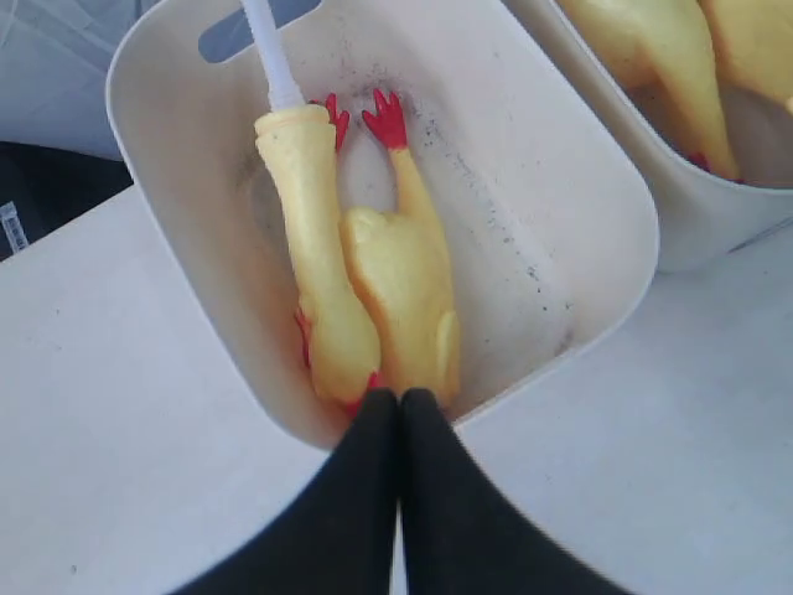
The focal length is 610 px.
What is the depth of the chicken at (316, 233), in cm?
28.9
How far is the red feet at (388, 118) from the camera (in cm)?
41.2
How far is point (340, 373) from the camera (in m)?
0.288
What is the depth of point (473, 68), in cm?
32.5
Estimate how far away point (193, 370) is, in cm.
38.8
